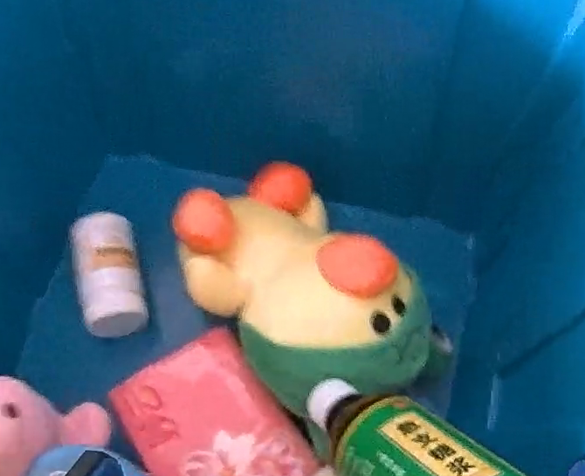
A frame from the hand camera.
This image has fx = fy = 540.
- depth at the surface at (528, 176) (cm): 34
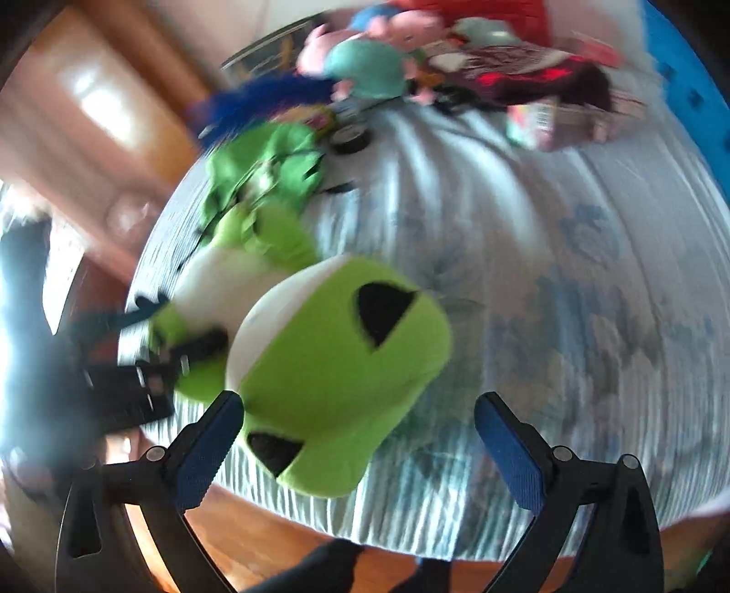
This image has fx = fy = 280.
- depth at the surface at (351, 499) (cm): 17
